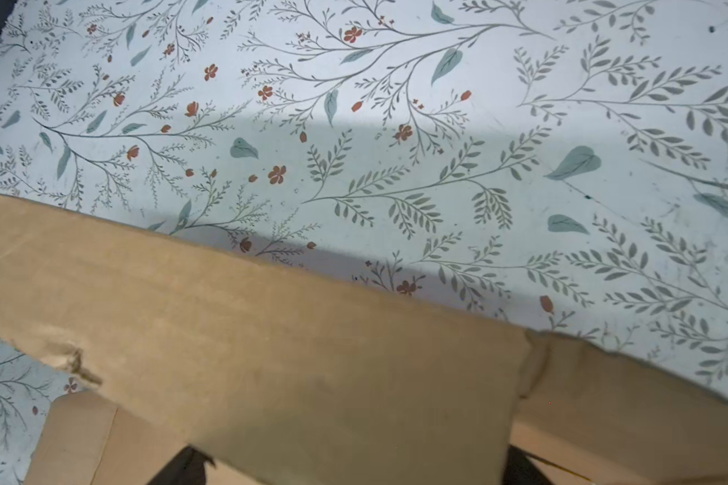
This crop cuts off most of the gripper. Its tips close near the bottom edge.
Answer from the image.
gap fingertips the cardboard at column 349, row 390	2.8 cm.
